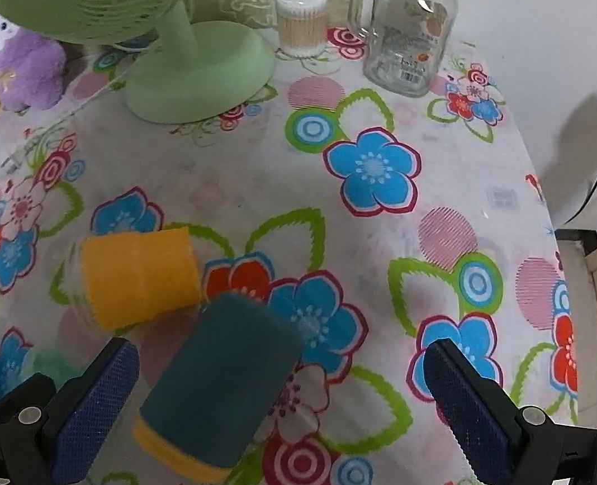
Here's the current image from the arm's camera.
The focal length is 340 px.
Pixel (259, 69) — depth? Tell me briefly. 33.0 centimeters, roughly.
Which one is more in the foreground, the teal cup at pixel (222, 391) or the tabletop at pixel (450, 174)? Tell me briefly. The nearer one is the teal cup.
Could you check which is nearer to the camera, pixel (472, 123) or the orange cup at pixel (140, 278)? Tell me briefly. The closer one is the orange cup at pixel (140, 278).
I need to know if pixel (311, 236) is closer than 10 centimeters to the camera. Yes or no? no
